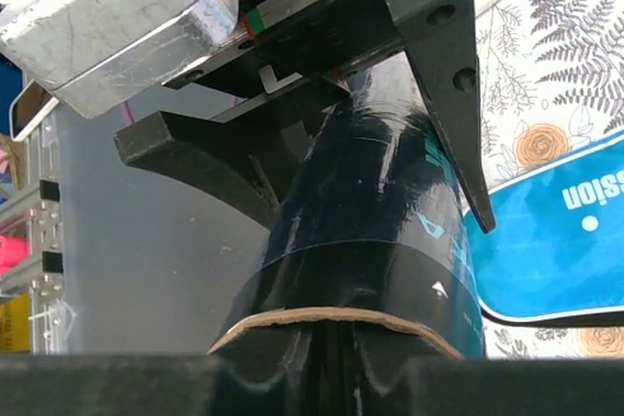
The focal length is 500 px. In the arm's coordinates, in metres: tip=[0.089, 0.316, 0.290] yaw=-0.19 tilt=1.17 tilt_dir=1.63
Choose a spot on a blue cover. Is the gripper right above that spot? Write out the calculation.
Blue cover: pixel (623, 225)
Where the gripper would land: (511, 302)
Error right in the picture ≈ 0.078 m
Error up in the picture ≈ 0.050 m
Picture right, in the arm's axes = (cos(yaw), sin(yaw)) = (cos(-0.19), sin(-0.19)) = (0.982, -0.189)
Picture up, in the arm's axes = (-sin(yaw), cos(yaw)) = (0.189, 0.982)
Move = error right * picture right + error up * picture up = 0.078 * (0.982, -0.189) + 0.050 * (0.189, 0.982) = (0.086, 0.034) m
Goal = tip + move = (0.089, 0.316) + (0.086, 0.034) = (0.175, 0.350) m
Length of the move = sqrt(0.086^2 + 0.034^2) = 0.092 m
Lined up (within 0.02 m)? 0.092 >= 0.02, so no
